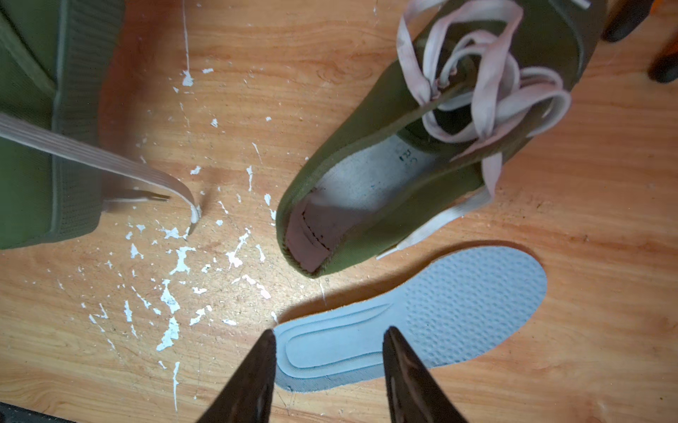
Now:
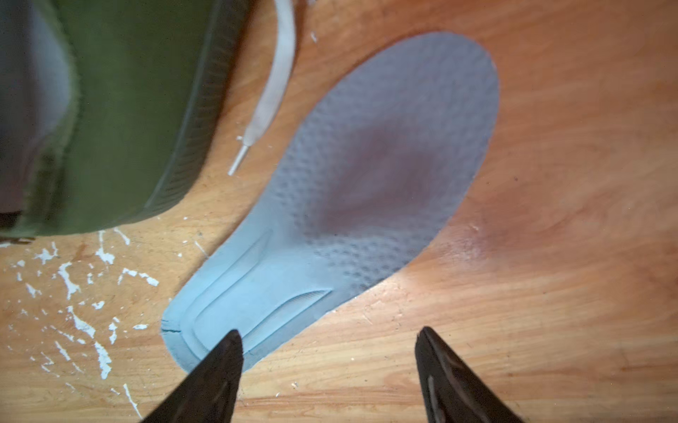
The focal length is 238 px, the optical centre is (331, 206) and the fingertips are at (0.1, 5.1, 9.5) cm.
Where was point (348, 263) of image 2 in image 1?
[428, 345]
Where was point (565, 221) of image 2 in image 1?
[547, 369]
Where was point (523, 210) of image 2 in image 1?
[530, 355]
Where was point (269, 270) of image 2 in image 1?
[373, 327]
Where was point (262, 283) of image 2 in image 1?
[365, 334]
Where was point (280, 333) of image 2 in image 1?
[361, 372]
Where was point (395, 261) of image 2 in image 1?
[458, 355]
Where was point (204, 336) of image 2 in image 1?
[293, 353]
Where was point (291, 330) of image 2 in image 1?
[372, 373]
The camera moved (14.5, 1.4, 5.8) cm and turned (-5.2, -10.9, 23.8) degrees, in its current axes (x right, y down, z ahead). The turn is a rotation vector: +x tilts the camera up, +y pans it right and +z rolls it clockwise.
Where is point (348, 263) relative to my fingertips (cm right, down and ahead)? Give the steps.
In image 1: (428, 345)
Lens distortion: small
Corrected for the turn = (428, 345) rotated by (5.2, 10.9, -23.8) degrees = (529, 269)
Parallax in x = 529 - 348 = 181 px
Pixels from centre = 529 - 331 = 198 px
Depth = (focal length * move right - pixels from centre * move ahead) / parallax = (238 * 14.5 - 198 * 5.8) / 181 = (3451 - 1148.4) / 181 = 2302.6 / 181 = 12.7 cm
Right of the camera ≈ 0.9 cm
Down from the camera ≈ 2.8 cm
From the fingertips = (right, down, depth) - fingertips = (0.9, 2.8, 12.7) - (0.1, 5.1, 9.5) = (0.8, -2.3, 3.2) cm
Would the fingertips close on that exact spot? no
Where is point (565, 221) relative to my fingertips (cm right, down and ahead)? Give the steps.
In image 1: (547, 369)
Lens distortion: small
Corrected for the turn = (547, 369) rotated by (5.2, 10.9, -23.8) degrees = (693, 247)
Parallax in x = 693 - 565 = 128 px
Pixels from centre = 693 - 331 = 362 px
Depth = (focal length * move right - pixels from centre * move ahead) / parallax = (238 * 14.5 - 362 * 5.8) / 128 = (3451 - 2099.6) / 128 = 1351.4 / 128 = 10.6 cm
Right of the camera = (x - centre x) * depth / focal length = (565 - 331) * 10.6 / 238 = 10.4 cm
Down from the camera = (y - centre y) * depth / focal length = (221 - 206) * 10.6 / 238 = 0.7 cm
From the fingertips = (right, down, depth) - fingertips = (10.4, 0.7, 10.6) - (0.1, 5.1, 9.5) = (10.3, -4.4, 1.1) cm
Would the fingertips close on that exact spot? no
